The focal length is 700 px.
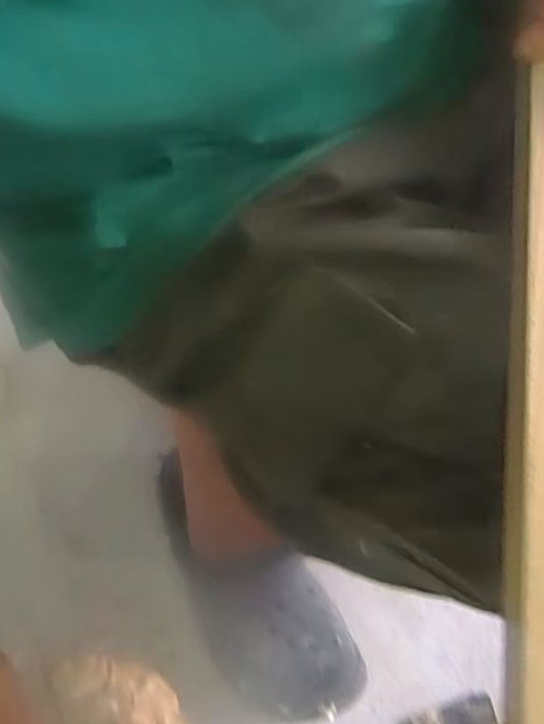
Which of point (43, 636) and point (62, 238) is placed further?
point (43, 636)

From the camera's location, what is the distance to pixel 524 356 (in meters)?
0.268

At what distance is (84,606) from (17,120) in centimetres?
46.9

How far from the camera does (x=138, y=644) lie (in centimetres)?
58.5

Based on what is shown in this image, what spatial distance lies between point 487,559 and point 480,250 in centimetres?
13.1

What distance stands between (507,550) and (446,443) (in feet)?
0.191

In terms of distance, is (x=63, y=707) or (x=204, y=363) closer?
(x=204, y=363)

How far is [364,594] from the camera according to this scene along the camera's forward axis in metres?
0.629

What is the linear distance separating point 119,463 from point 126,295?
0.366 m

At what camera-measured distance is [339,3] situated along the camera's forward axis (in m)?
0.292

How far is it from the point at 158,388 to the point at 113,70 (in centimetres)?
15.1

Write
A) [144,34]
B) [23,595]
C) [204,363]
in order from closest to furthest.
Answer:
1. [144,34]
2. [204,363]
3. [23,595]

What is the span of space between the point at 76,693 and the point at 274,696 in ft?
0.523

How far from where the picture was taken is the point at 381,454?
0.315 metres

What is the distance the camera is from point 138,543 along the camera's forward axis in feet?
2.050

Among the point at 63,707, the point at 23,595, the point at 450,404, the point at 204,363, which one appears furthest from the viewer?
the point at 23,595

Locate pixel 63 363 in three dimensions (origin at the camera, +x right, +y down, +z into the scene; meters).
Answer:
(-0.207, 0.002, 0.684)

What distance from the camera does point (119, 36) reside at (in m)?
0.253

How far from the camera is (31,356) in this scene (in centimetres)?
68.2

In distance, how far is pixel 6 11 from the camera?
22.6 cm

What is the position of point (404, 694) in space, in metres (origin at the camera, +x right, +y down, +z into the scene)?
(0.112, 0.284, 0.591)

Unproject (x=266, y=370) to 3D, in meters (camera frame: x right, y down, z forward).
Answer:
(-0.003, 0.004, 0.318)

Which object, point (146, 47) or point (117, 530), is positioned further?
point (117, 530)
